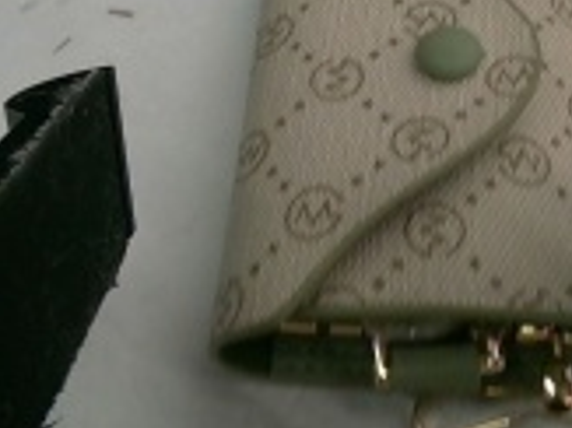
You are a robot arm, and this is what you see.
Could you estimate how far the surface at (300, 313) is from the camera in millimeters? 103 mm
How far from the camera would you say the key pouch at (429, 107) is in millimeters? Don't guess: give none if it isn't shown. 110 mm
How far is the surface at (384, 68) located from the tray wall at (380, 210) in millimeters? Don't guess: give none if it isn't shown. none
Give me the depth of the surface at (64, 306). Use millimeters. 88 mm
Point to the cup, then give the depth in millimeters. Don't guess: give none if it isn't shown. none
